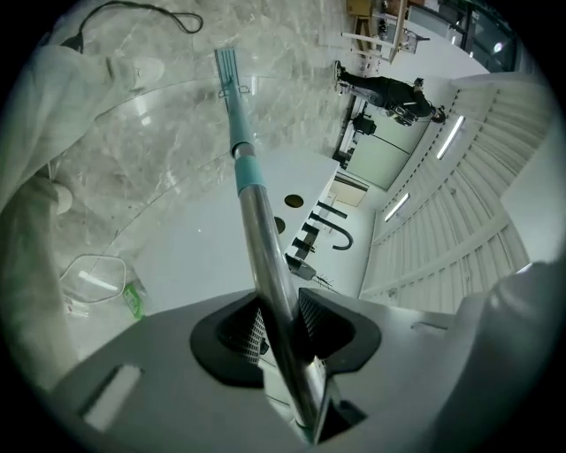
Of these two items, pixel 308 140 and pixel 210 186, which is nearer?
pixel 210 186

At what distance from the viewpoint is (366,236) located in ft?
15.171

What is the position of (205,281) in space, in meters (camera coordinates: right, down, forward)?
(-0.296, 0.217, 0.449)

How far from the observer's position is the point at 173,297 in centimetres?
39.3

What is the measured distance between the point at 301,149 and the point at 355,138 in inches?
181.03

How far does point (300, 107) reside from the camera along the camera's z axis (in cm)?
106.4

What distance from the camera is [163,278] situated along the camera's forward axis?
42.3 centimetres

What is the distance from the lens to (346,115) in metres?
3.291

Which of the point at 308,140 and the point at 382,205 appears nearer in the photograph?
the point at 308,140

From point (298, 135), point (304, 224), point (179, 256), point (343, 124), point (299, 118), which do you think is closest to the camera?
point (179, 256)

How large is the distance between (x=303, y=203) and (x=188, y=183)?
616mm

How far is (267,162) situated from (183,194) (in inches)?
24.49

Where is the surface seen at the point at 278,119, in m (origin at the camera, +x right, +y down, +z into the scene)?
(-0.037, -0.857, 0.906)

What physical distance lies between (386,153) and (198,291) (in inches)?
242.06

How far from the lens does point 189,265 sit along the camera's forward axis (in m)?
0.473

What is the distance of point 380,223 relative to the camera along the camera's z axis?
4.652 metres

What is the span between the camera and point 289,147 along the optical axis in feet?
3.723
